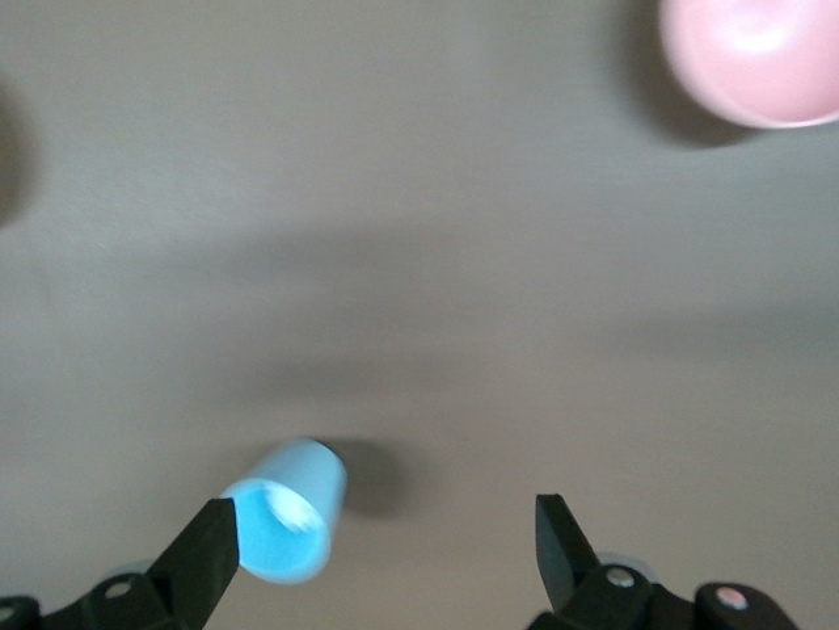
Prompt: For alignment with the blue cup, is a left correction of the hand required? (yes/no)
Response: yes

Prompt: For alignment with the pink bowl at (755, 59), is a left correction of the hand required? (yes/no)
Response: no

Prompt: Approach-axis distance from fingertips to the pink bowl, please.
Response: about 16.7 cm

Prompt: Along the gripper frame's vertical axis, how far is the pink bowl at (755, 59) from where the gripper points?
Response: up by 20.0 cm

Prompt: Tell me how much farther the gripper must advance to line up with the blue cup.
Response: about 17.0 cm

